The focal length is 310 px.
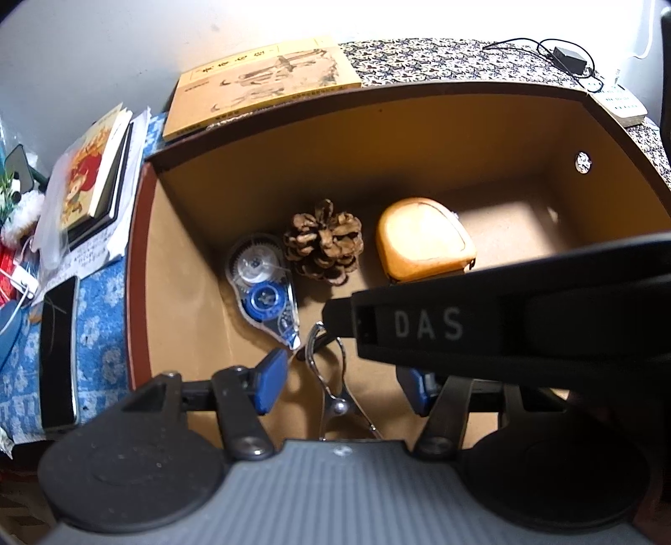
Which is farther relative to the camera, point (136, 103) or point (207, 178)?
point (136, 103)

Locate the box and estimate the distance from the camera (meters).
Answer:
(189, 235), 0.173 meters

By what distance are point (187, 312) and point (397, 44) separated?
0.48 metres

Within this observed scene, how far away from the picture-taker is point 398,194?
0.732 ft

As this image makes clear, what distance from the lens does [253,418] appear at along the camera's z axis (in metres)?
0.07

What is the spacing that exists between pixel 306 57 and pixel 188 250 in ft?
1.11

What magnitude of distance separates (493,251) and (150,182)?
0.23 m

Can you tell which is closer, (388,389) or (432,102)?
(432,102)

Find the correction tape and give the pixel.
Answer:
(264, 289)

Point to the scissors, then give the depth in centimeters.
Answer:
(331, 386), 18.4 centimeters

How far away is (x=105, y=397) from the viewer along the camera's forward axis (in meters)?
0.20

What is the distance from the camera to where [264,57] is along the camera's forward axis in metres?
0.35

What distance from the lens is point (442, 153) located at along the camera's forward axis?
0.20 metres

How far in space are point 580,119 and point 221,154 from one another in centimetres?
26.2

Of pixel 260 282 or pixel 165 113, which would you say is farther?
pixel 165 113

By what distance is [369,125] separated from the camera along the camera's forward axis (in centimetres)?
16.1

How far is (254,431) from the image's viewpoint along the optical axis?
0.209 feet

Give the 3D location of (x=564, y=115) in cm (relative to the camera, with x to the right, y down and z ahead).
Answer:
(17.5, -13.1, 17.8)

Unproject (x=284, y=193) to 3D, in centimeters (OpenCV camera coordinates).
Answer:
(-3.8, -5.3, 18.7)

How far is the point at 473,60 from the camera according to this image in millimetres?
361
